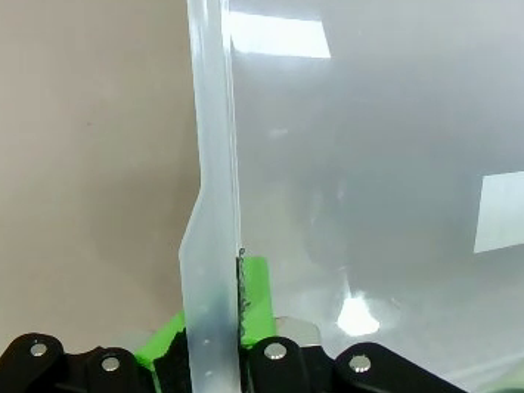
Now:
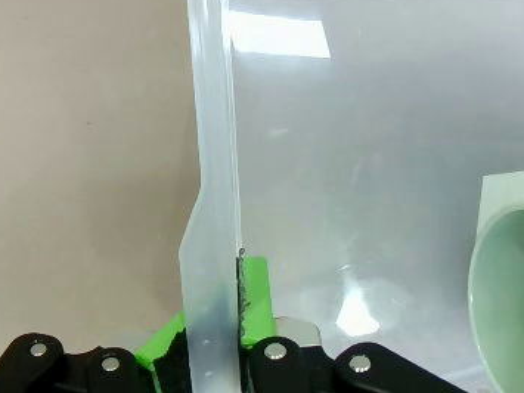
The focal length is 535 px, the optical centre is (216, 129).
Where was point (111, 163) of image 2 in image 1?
[111, 164]
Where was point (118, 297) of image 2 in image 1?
[118, 298]
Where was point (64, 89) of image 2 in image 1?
[63, 90]
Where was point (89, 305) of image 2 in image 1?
[89, 305]
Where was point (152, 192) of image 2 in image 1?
[152, 193]
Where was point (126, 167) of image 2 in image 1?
[125, 168]
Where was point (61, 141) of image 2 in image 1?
[60, 141]
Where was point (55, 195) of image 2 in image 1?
[55, 196]
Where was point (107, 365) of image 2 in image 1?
on the gripper
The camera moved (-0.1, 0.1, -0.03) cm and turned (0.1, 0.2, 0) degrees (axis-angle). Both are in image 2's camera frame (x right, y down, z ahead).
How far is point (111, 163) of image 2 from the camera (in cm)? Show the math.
Match in image 1: (111, 164)
Lens distortion: small
Without the rotation = (111, 164) rotated by (-0.1, -0.2, 0) degrees = (109, 165)
Parallax in x = 109 - 111 = -2 px, too small to triangulate
Depth ≈ 23.1 cm
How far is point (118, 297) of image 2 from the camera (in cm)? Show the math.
Match in image 1: (118, 298)
Lens distortion: too large to triangulate
Depth ≈ 24.6 cm
